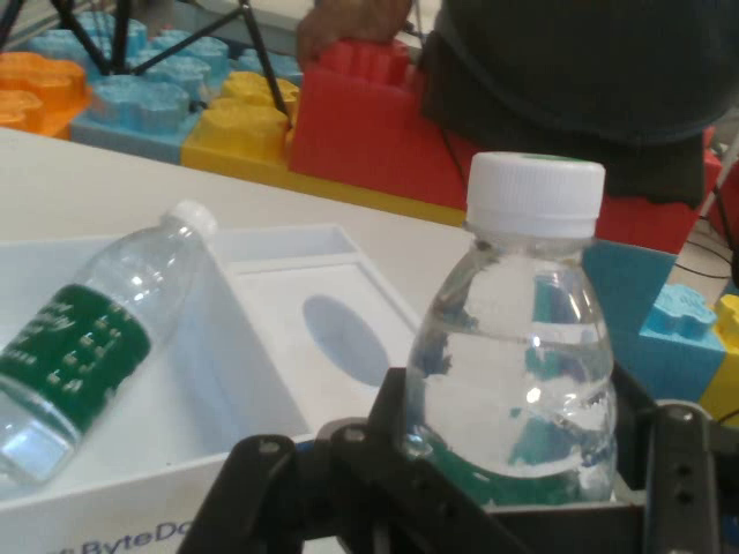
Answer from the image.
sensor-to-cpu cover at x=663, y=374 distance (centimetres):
Not in frame
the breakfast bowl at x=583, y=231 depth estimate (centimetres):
No breakfast bowl in this image
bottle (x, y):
x=527, y=345
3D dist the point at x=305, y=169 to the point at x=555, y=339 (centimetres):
87.0
